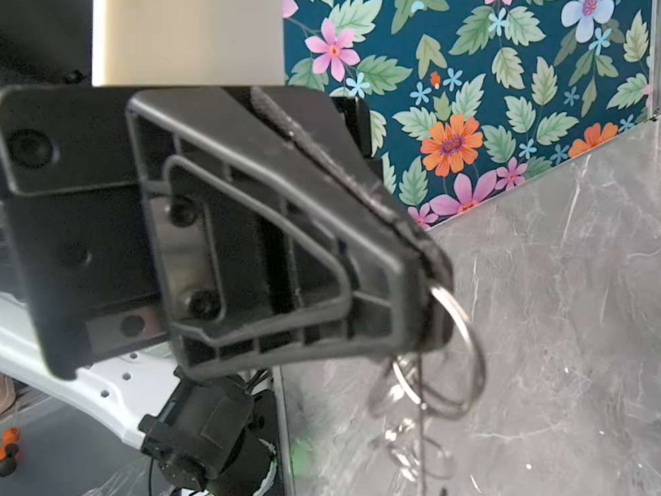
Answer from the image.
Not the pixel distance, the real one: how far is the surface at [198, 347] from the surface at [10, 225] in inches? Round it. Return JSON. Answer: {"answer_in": 2}
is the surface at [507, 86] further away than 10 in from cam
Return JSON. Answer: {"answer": true}
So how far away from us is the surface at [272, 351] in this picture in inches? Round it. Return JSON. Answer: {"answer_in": 4}
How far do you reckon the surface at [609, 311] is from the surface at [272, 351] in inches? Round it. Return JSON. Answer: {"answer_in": 19}
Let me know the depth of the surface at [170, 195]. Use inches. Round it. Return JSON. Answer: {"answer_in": 4}
